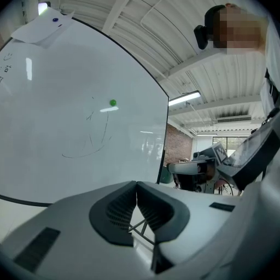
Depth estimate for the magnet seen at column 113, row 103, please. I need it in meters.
Roughly 0.381 meters from the viewpoint.
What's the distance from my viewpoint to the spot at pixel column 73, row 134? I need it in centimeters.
Somewhere near 26.2 centimeters.
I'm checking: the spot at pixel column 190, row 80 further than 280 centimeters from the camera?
no
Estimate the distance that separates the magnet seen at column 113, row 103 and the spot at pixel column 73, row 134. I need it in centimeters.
I'd say 23.5 centimeters.
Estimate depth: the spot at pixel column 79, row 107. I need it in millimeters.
It's roughly 269 millimeters from the lens.
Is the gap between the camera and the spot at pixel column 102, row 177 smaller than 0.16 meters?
no
